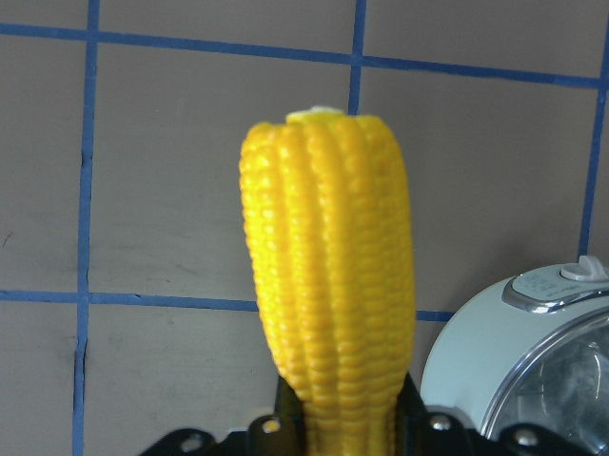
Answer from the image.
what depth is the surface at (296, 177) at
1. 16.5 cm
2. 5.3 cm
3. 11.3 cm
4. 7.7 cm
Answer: 3. 11.3 cm
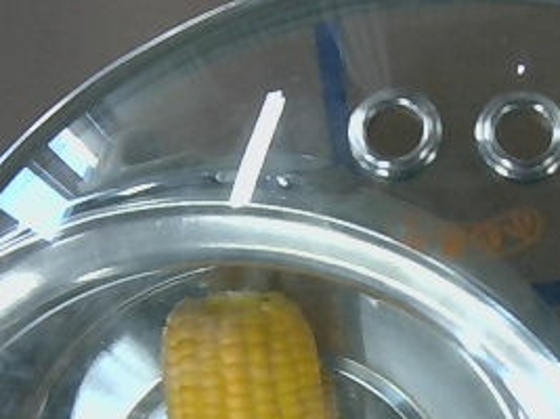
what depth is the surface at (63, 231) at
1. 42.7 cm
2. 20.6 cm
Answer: 2. 20.6 cm
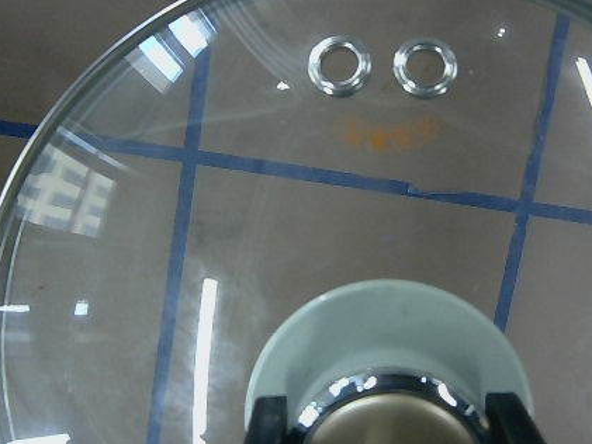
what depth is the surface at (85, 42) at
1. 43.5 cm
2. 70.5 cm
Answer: 1. 43.5 cm
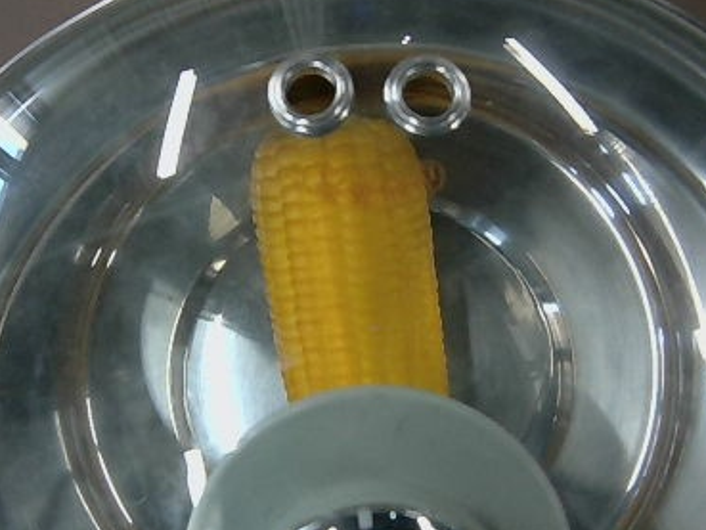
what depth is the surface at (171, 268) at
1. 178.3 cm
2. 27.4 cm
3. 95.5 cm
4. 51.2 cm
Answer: 2. 27.4 cm
